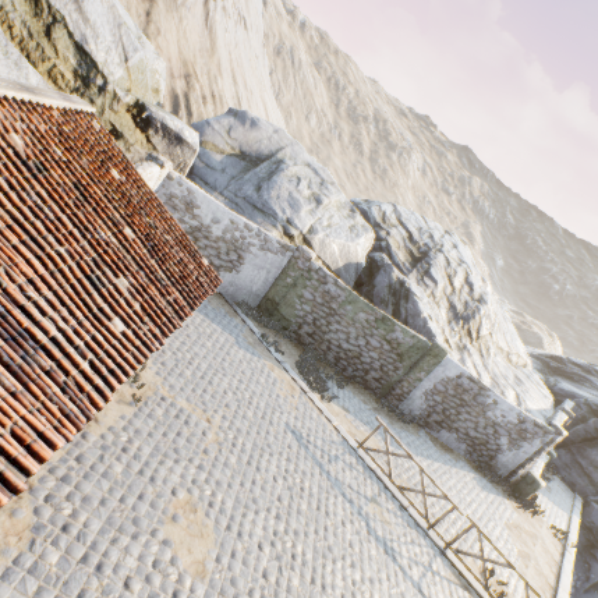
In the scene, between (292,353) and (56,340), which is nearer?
(56,340)

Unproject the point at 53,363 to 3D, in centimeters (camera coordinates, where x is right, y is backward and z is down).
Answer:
(-256, -443, 67)

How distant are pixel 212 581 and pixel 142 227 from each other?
6224 millimetres

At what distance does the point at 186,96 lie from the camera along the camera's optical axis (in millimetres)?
33448

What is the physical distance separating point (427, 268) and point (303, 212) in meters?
9.37

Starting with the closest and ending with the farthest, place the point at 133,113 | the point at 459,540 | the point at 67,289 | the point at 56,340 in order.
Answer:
the point at 56,340
the point at 67,289
the point at 459,540
the point at 133,113

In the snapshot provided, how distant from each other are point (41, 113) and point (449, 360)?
50.2ft

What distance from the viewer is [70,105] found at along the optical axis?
808 cm

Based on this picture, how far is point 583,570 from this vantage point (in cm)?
2143

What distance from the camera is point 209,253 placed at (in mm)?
16512

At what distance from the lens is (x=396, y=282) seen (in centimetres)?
2054

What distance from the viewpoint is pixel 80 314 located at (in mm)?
5154

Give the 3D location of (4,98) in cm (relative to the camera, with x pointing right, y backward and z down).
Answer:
(-430, -650, -290)

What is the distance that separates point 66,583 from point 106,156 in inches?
278

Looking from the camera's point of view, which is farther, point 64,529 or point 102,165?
point 102,165

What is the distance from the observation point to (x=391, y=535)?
1112 cm

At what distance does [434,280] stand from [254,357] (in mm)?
13341

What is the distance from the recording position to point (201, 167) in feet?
59.5

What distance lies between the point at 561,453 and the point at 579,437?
137 centimetres

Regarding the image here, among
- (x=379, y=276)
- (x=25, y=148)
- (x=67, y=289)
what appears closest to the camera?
(x=67, y=289)

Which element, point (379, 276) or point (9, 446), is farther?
point (379, 276)

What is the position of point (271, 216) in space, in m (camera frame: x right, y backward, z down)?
(-1.14, -17.80, -3.15)

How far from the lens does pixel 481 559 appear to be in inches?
452
